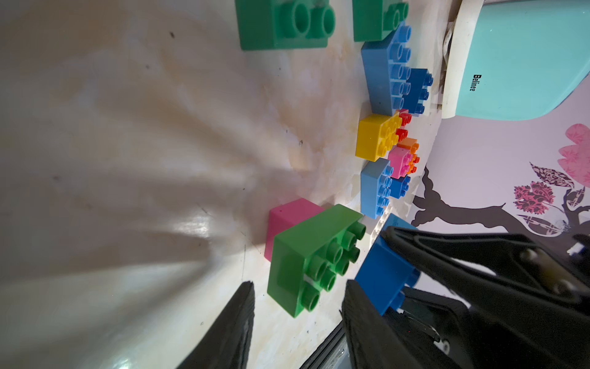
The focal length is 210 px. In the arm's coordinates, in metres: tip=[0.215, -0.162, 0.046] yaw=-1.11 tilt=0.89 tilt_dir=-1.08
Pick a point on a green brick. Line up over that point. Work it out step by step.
Green brick: at (306, 255)
Where the gripper would land: (296, 294)
Offset right in the picture: about 0.003 m
Offset up in the picture: about 0.022 m
Picture right, in the arm's axes = (cos(yaw), sin(yaw)) = (cos(-1.11), sin(-1.11)) = (0.445, -0.896)
Picture up, in the arm's axes = (-sin(yaw), cos(yaw)) = (0.896, 0.445)
Move = offset right * picture right + offset up * picture up = 0.003 * (0.445, -0.896) + 0.022 * (0.896, 0.445) = (0.021, 0.007) m
New position = tip + move = (0.215, -0.162) + (0.021, 0.007) = (0.236, -0.155) m
Distance to move = sqrt(0.021^2 + 0.007^2) = 0.022 m
Lined up before moving (within 0.02 m)? 0.022 >= 0.02, so no
